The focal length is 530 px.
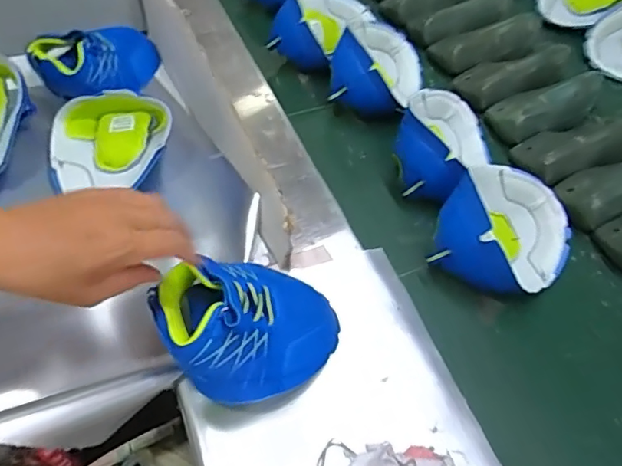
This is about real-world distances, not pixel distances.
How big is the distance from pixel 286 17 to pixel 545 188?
46.1 centimetres

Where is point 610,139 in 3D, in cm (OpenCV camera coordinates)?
(40.6, -12.6, 72.1)

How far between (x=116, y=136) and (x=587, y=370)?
0.60 metres

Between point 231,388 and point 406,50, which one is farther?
point 406,50

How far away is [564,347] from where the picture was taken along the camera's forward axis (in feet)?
1.90

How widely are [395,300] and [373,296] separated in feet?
0.08

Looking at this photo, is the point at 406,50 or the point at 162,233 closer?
the point at 162,233

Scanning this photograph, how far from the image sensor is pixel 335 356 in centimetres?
53.8

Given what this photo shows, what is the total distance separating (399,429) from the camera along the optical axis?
491 mm

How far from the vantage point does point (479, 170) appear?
25.05 inches

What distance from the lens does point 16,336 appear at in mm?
515

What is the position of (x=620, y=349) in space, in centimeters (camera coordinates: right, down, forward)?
(33.9, 12.7, 58.4)

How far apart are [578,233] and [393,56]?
1.302ft

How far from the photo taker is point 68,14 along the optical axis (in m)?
0.81

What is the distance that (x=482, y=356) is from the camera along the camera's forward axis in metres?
0.57

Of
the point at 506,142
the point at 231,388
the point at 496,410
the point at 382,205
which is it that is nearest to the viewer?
the point at 231,388

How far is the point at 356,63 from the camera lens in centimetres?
74.8

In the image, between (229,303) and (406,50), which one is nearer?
(229,303)

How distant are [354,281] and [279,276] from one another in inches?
3.32

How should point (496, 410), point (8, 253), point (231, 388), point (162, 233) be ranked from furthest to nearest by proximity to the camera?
1. point (496, 410)
2. point (231, 388)
3. point (162, 233)
4. point (8, 253)

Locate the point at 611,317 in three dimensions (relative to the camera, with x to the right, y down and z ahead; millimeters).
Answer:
(345, 97, 612)

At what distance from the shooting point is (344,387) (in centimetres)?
51.9

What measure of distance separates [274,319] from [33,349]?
0.23m
